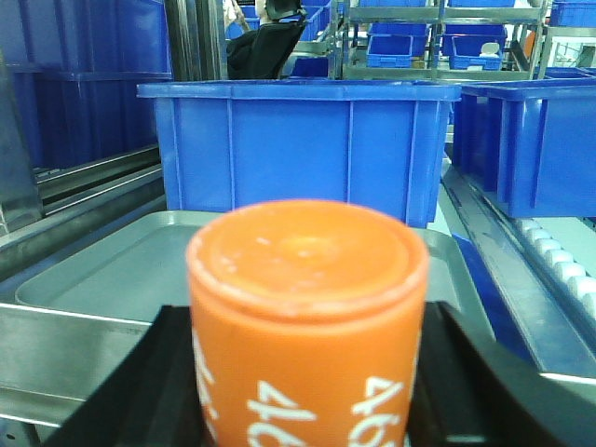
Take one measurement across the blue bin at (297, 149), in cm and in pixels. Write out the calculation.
Real span ≈ 32.0 cm
Opposite edges: (159, 144), (442, 156)
Span in pixels = √((442 - 159)² + (156 - 144)²) = 283 px
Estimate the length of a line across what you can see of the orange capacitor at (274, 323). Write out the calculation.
Real span ≈ 3.9 cm
Opposite edges: (192, 323), (422, 323)
Span in pixels = 422 - 192 = 230 px
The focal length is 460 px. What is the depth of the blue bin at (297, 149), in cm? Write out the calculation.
Distance from the camera = focal length × real span / span in pixels = 460 × 32.0 / 283 = 52.0 cm
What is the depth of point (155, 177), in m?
0.713
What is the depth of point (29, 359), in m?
0.317
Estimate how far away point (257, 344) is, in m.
0.068
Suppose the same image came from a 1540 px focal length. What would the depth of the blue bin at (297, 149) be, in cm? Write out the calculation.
Distance from the camera = focal length × real span / span in pixels = 1540 × 32.0 / 283 = 174.1 cm
